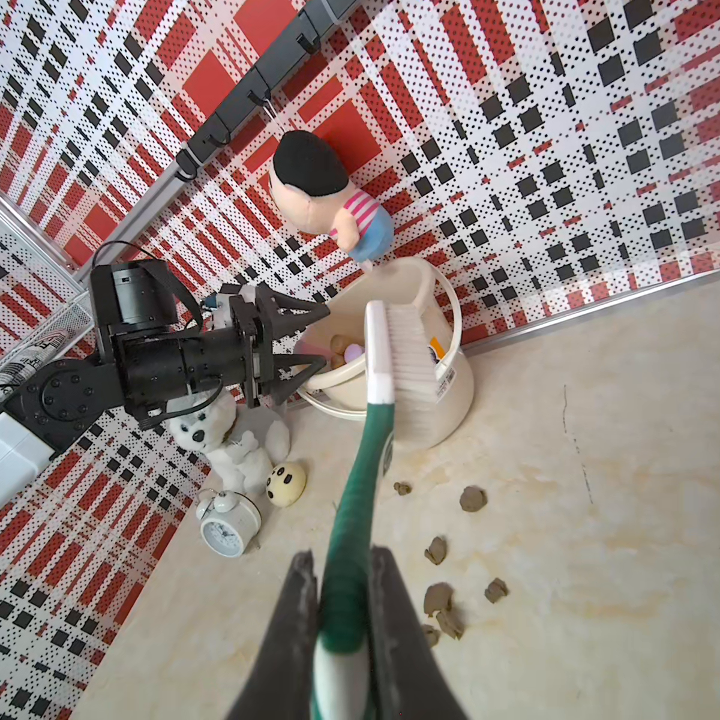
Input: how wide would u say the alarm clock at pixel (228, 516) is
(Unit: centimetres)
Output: 9.5 centimetres
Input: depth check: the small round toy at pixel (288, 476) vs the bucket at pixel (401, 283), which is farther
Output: The small round toy is further.
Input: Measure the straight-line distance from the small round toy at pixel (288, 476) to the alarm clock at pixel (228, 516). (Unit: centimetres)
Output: Best guess: 10.5 centimetres.
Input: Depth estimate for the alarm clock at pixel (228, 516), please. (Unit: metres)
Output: 0.597 metres.
